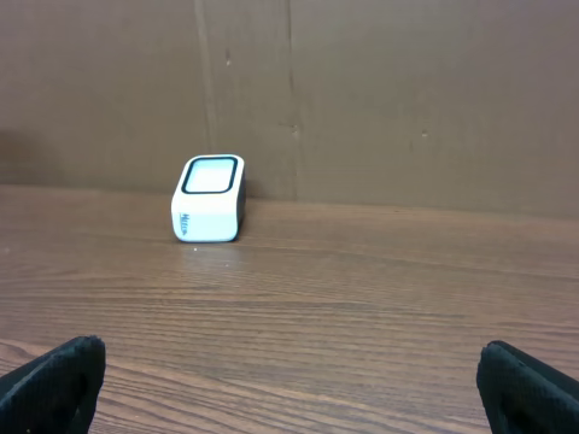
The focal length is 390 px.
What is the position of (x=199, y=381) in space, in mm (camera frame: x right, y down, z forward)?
(-74, 136, 322)

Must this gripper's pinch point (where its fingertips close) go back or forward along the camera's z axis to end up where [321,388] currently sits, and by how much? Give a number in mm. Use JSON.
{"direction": "forward", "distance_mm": 215}

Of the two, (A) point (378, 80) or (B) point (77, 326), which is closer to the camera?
(B) point (77, 326)

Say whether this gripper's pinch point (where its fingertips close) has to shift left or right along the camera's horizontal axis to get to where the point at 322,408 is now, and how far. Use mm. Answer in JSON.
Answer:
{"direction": "right", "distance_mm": 24}

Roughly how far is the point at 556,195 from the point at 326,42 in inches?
15.44

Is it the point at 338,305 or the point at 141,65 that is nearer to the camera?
the point at 338,305

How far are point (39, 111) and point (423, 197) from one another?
0.708 meters

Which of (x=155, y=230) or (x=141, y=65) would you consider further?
(x=141, y=65)

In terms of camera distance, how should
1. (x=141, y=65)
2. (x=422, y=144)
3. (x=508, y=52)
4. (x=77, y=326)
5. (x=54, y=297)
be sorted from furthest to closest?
(x=141, y=65) > (x=422, y=144) > (x=508, y=52) > (x=54, y=297) > (x=77, y=326)

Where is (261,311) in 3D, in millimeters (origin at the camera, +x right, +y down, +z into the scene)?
(-29, 97, 401)

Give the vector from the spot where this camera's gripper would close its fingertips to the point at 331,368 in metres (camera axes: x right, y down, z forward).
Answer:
(0.034, 0.093, 0.234)

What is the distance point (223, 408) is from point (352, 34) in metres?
0.478

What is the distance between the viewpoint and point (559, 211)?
21.90 inches

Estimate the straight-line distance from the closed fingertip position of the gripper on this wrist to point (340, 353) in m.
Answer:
0.265

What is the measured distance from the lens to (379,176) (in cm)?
60.5

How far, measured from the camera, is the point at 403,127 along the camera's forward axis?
564mm

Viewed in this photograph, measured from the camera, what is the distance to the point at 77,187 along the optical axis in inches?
30.77

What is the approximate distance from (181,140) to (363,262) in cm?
38.6

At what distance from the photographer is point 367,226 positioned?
22.18 inches

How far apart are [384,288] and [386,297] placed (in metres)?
0.015

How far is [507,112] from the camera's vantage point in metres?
0.520

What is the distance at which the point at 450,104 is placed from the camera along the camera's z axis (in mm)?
535

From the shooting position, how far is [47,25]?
0.649 m

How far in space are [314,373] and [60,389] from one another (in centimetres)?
27.0

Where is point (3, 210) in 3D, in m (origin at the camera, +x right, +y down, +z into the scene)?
(-0.501, -0.011, 0.684)

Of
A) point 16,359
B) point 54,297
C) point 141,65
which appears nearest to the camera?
point 16,359

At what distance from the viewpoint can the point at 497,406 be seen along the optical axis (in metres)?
0.086
